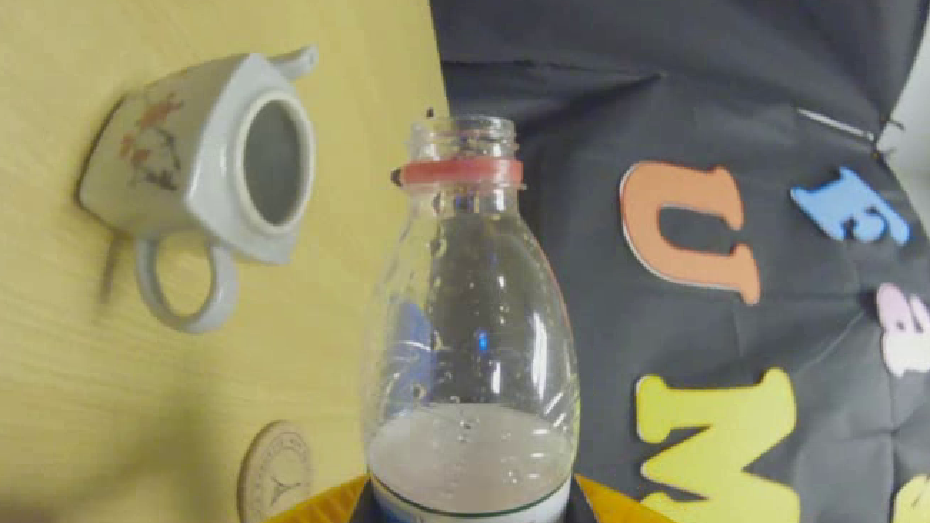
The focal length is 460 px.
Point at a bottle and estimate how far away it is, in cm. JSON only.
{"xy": [469, 365], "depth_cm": 10.2}
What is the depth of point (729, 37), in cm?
72.2
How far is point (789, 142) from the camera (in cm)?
103.1
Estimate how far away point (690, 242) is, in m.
0.80
